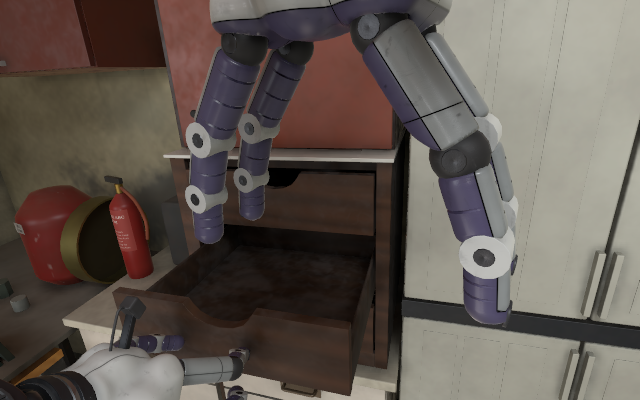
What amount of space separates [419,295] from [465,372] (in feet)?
0.749

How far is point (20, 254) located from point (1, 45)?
1098 millimetres

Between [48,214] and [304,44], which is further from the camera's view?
[48,214]

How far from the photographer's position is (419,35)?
0.173 meters

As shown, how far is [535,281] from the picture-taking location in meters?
0.695

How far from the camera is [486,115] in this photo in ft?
0.726

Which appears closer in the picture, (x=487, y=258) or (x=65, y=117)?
(x=487, y=258)

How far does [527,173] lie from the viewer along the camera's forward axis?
631 mm

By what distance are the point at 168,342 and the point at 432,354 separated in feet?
1.945

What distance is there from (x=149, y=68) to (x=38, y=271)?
2.920 ft

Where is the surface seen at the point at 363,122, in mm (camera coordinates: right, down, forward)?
(89, -158, 705)

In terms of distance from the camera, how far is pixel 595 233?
2.084 ft

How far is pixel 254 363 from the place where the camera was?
1.920ft

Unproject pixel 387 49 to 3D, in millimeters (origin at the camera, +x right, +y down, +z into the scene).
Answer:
(33, -75, 171)

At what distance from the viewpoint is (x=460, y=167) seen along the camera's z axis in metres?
0.172

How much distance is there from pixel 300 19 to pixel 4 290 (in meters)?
1.712

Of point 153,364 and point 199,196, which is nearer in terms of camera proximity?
point 199,196

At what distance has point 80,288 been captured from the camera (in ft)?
4.489

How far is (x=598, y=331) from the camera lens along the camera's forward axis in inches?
27.30

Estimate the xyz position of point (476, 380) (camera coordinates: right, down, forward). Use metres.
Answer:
(0.370, 0.426, 0.816)

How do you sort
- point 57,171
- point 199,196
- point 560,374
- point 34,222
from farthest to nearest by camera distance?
point 57,171 > point 34,222 > point 560,374 > point 199,196

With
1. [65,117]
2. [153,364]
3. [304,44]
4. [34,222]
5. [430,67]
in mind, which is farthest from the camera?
[65,117]

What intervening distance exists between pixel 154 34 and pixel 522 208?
1.226m
